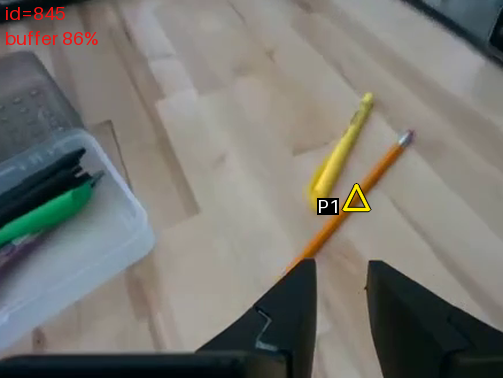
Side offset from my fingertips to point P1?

2.8 centimetres right

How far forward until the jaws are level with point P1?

18.2 centimetres

